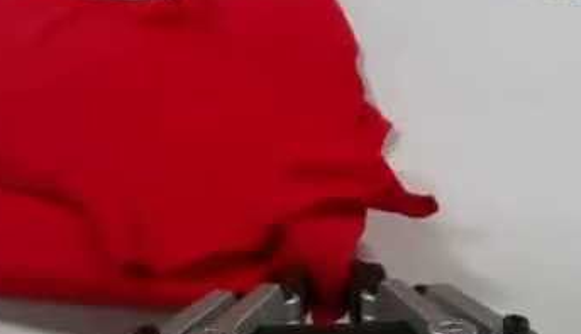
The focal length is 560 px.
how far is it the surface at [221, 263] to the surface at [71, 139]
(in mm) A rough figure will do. about 134 mm
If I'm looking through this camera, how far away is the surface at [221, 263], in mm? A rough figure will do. about 282 mm
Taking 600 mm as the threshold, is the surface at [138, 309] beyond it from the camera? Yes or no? no
